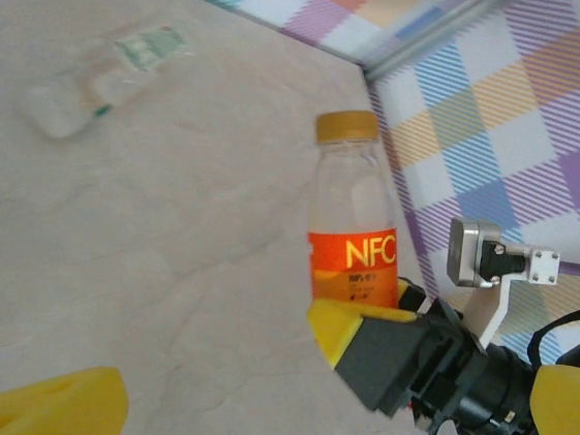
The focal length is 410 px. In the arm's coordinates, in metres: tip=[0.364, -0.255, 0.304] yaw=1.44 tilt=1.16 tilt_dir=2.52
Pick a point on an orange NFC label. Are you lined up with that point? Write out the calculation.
Orange NFC label: at (355, 256)
Going straight down, the gripper lands at: (6, 430)
Offset right in the picture ≈ 0.102 m
Offset up in the picture ≈ 0.089 m
Picture right, in the arm's axes = (cos(yaw), sin(yaw)) = (cos(1.44), sin(1.44)) = (0.130, 0.991)
Picture up, in the arm's axes = (-sin(yaw), cos(yaw)) = (-0.991, 0.130)
Move = offset right * picture right + offset up * picture up = 0.102 * (0.130, 0.991) + 0.089 * (-0.991, 0.130) = (-0.075, 0.113) m
Goal = tip + move = (0.364, -0.255) + (-0.075, 0.113) = (0.289, -0.142) m
Length of the move = sqrt((-0.075)^2 + 0.113^2) = 0.136 m
Lined up (within 0.02 m)? 0.136 >= 0.02, so no
